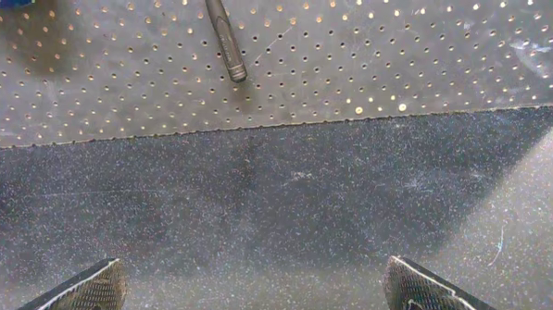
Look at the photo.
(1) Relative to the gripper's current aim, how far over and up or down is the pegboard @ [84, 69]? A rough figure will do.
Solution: 7 inches left and 1 inch up should do it.
